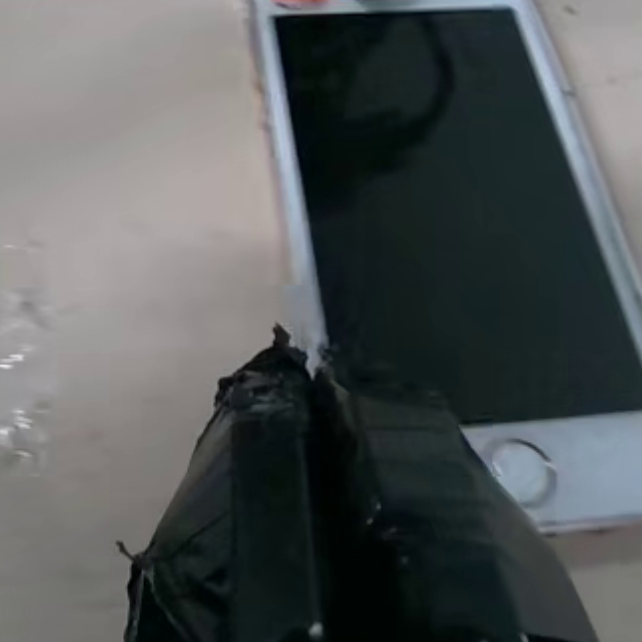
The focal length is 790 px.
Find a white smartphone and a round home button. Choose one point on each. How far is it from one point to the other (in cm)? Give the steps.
White smartphone: pixel (577, 395), depth ≈ 12.7 cm
Round home button: pixel (523, 467), depth ≈ 12.3 cm
Difference in the image plane ≈ 1.5 cm
Depth difference = 12.7 - 12.3 = 0.4 cm
Straight-line distance = sqrt(difference in the image plane^2 + depth difference^2) = sqrt(1.5^2 + 0.4^2) = 1.6 cm
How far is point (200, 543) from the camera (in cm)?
6.3
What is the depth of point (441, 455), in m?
0.070
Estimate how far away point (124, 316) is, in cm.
14.5
